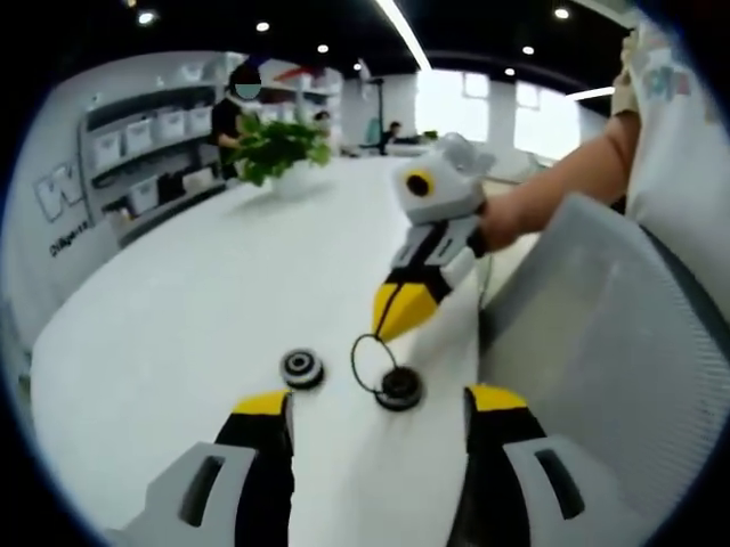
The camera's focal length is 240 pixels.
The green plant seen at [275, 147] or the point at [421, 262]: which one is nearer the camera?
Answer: The point at [421, 262].
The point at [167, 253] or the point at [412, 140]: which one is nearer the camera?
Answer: The point at [167, 253].
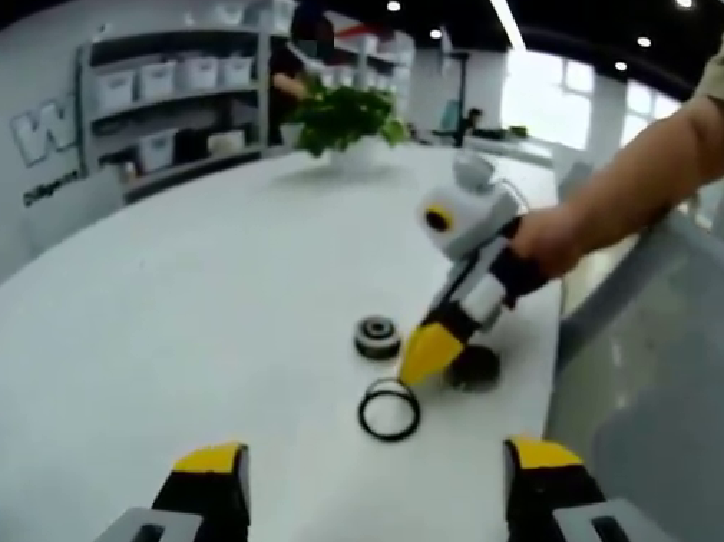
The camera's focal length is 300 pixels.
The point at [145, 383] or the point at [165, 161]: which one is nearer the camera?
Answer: The point at [145, 383].
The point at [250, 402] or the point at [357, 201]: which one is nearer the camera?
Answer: The point at [250, 402].
